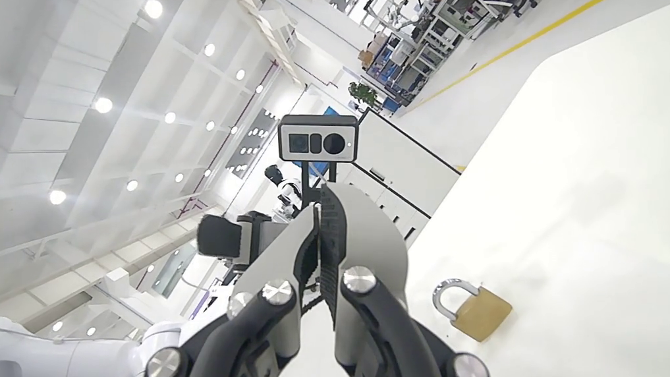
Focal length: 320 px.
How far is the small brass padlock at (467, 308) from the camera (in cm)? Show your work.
Actual span ≈ 4.4 cm
Endpoints: (456, 328), (481, 286)
Apparent span = sqrt((481 - 456)^2 + (328 - 286)^2) = 49 px
Depth = focal length * actual span / apparent span = 320 * 4.4 / 49 = 28.7 cm
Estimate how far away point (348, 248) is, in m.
0.098
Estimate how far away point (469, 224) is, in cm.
40.9
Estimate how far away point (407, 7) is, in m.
5.188
